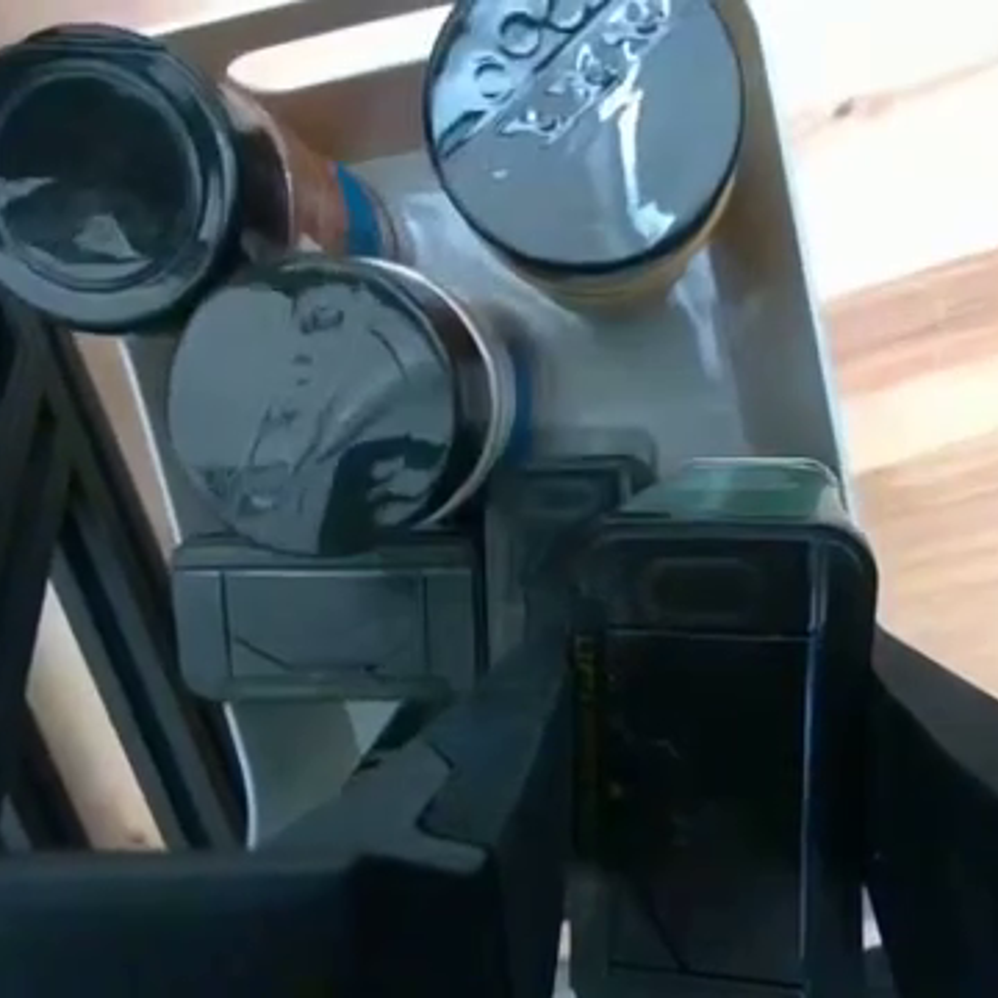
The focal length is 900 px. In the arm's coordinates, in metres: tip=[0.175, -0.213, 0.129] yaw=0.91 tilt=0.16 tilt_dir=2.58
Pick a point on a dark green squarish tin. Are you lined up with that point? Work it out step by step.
Dark green squarish tin: pixel (702, 697)
Where the gripper would land: (694, 663)
Gap right in the image ≈ 0.000 m
Gap up in the image ≈ 0.002 m
Image right, in the arm's axes = (cos(yaw), sin(yaw)) = (cos(0.91), sin(0.91)) = (0.614, 0.790)
Image up, in the arm's axes = (-sin(yaw), cos(yaw)) = (-0.790, 0.614)
Move = gap right × image right + gap up × image up = 0.000 × (0.614, 0.790) + 0.002 × (-0.790, 0.614) = (-0.002, 0.001) m
New position = tip + move = (0.175, -0.213) + (-0.002, 0.001) = (0.173, -0.212) m
Length of the move = √((-0.002)² + 0.001²) = 0.002 m
Lined up (within 0.02 m)? 0.002 < 0.02, so yes
